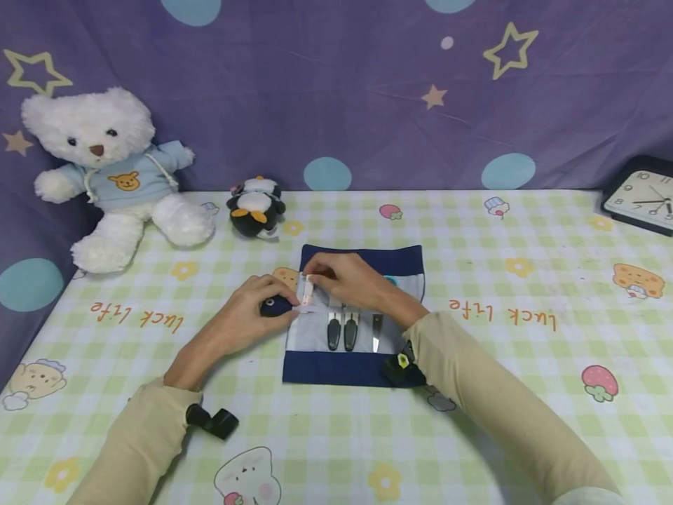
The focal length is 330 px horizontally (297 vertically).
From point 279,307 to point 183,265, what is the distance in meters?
0.185

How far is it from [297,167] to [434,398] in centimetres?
44.1

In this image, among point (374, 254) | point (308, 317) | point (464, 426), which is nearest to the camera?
point (464, 426)

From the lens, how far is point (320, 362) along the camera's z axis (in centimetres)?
41.0

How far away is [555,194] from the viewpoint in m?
0.582

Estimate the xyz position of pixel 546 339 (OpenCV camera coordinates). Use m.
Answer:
(0.274, 0.126, 0.428)

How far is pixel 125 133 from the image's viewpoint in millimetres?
471

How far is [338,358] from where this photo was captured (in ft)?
1.345

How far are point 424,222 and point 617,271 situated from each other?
0.291m

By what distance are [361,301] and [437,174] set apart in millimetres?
319

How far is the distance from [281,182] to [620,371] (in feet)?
1.895

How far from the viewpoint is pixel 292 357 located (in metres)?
0.413

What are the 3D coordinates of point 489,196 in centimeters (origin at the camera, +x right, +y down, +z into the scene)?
(27.1, -11.1, 58.5)

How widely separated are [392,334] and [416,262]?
0.126 meters

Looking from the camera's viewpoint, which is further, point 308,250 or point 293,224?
point 293,224

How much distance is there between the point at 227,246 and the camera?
54.6cm

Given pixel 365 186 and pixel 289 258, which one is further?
pixel 365 186

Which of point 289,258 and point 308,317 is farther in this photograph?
point 289,258

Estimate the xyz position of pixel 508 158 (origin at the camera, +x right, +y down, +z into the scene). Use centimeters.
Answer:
(28.4, -17.2, 54.5)

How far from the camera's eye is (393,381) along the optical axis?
38.7 centimetres

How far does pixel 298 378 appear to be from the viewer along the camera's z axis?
1.335 feet

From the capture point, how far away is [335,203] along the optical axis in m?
0.599

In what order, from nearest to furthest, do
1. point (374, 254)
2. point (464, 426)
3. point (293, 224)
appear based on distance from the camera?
1. point (464, 426)
2. point (374, 254)
3. point (293, 224)
